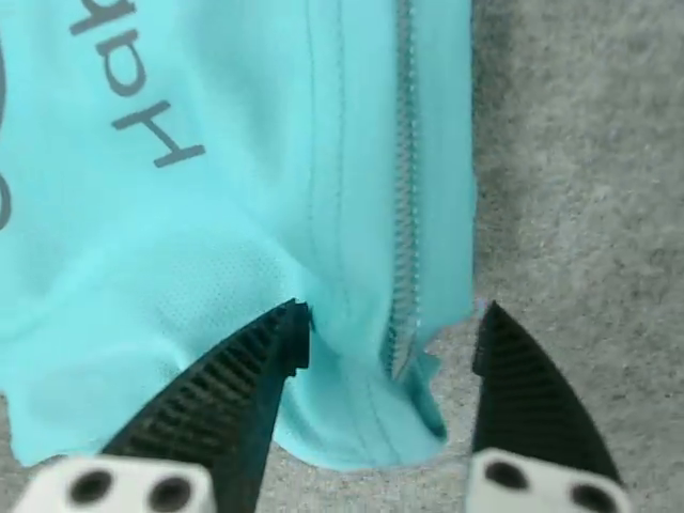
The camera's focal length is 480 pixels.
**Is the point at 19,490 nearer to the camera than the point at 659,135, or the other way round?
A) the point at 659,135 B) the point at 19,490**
A) the point at 659,135

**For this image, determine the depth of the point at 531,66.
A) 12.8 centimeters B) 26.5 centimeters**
A) 12.8 centimeters

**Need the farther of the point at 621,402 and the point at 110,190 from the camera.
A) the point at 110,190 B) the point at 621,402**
B) the point at 621,402

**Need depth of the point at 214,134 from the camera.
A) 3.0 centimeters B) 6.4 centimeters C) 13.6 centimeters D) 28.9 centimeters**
C) 13.6 centimeters

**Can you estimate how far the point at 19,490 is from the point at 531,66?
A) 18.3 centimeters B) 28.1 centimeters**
B) 28.1 centimeters

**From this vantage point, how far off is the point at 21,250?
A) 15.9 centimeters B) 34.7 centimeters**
A) 15.9 centimeters

